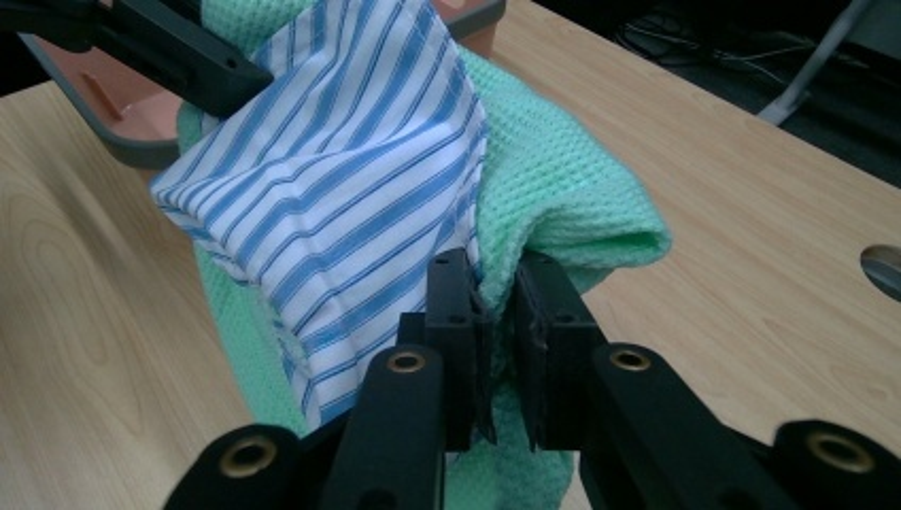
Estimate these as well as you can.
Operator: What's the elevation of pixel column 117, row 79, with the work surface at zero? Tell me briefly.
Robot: It's 2.6 cm up.
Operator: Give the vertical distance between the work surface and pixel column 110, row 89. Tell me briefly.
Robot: Its height is 2.2 cm.
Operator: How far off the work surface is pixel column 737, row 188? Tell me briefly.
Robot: Its height is 0.0 cm.
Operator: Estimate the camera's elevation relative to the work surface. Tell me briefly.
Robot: The camera is at 23.6 cm.
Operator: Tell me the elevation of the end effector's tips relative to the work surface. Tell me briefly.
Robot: The drop is 14.2 cm.
